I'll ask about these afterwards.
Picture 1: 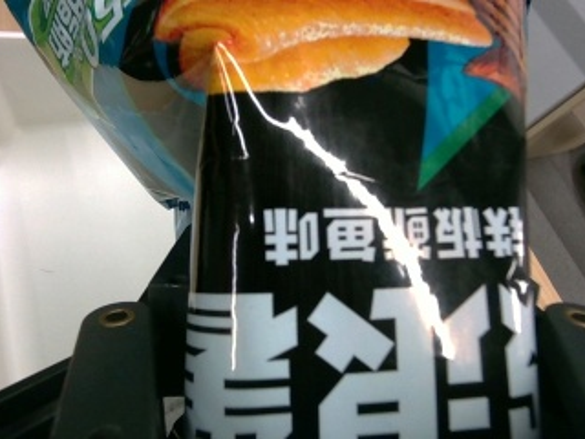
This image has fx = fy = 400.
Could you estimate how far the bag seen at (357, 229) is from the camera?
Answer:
roughly 62 mm
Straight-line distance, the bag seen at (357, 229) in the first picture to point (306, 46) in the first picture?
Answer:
roughly 31 mm
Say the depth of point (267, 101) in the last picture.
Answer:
roughly 63 mm
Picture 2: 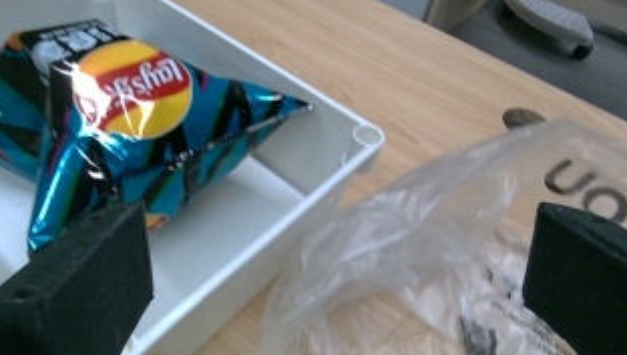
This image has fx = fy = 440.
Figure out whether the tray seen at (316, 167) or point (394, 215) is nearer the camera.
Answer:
point (394, 215)
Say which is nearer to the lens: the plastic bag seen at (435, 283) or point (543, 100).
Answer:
the plastic bag seen at (435, 283)
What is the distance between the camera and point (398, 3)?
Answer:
roughly 1501 mm
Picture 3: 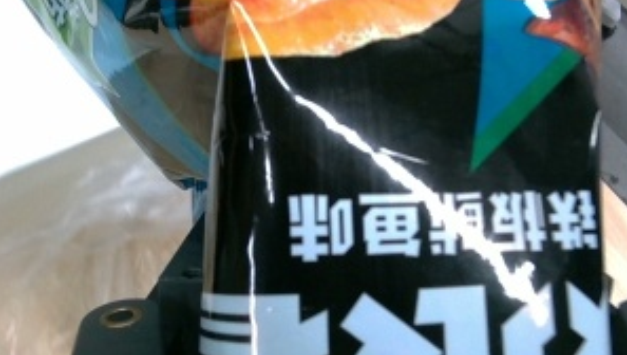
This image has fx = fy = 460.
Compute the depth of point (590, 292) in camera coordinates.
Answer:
roughly 62 mm
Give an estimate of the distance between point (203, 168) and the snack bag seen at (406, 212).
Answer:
roughly 70 mm
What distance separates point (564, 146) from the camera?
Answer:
roughly 64 mm
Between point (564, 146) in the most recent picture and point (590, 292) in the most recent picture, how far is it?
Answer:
roughly 21 mm
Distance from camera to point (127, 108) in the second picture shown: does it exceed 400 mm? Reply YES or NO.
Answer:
NO
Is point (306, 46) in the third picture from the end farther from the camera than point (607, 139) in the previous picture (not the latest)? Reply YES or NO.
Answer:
NO
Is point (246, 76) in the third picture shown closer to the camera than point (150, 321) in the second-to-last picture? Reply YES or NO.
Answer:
YES
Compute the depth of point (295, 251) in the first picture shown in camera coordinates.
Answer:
roughly 61 mm
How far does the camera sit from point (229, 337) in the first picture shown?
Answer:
roughly 61 mm
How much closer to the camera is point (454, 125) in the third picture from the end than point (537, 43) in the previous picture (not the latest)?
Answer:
1671 mm
